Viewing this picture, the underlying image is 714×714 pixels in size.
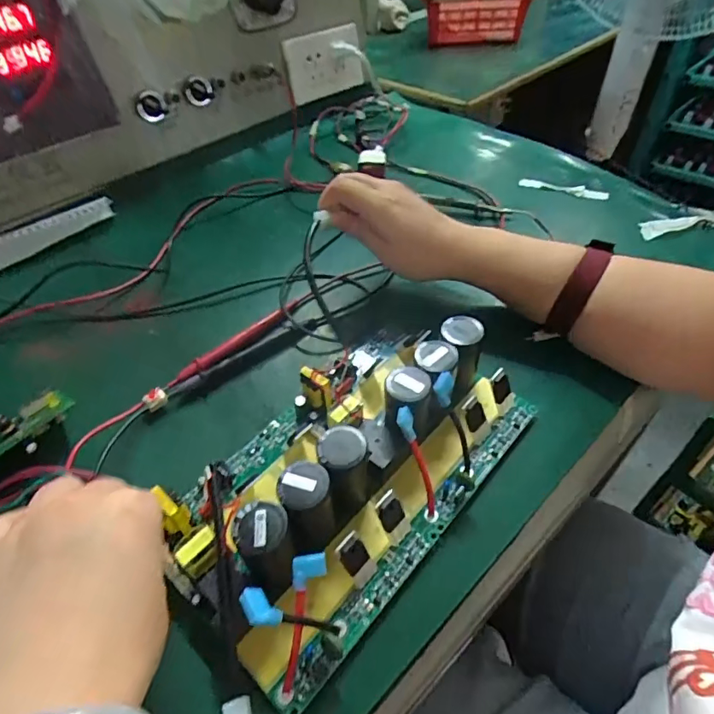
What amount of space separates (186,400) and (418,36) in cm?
76.7

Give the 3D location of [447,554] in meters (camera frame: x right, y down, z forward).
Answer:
(0.054, 0.117, 0.290)

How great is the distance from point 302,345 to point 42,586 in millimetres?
258

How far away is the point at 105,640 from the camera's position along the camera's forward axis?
16.0 centimetres

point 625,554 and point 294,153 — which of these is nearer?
point 625,554

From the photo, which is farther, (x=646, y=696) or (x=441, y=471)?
(x=646, y=696)

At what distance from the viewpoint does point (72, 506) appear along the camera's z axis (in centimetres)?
20.1

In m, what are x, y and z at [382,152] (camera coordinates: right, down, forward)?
(0.029, -0.235, 0.562)

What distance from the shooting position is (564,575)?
0.470 meters

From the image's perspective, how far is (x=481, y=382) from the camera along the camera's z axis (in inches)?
14.55

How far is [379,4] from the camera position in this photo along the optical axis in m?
0.820

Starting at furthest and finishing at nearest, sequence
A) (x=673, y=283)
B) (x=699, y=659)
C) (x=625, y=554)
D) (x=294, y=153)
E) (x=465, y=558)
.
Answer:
(x=294, y=153) > (x=625, y=554) > (x=673, y=283) > (x=465, y=558) > (x=699, y=659)

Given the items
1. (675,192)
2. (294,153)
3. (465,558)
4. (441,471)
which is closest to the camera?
(465,558)

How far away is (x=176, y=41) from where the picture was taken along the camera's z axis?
500 mm

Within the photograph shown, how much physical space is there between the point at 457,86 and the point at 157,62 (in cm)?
43.7

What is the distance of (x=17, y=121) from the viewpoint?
1.569 ft

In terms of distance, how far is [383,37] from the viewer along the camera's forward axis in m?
0.900

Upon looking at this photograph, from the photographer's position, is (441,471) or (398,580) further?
(441,471)

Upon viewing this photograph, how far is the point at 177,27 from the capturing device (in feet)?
1.607

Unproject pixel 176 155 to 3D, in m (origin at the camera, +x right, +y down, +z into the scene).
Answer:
(-0.209, -0.233, 0.566)

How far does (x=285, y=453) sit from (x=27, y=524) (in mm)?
161

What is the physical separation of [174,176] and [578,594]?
610 millimetres

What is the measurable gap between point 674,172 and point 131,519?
4.856 feet
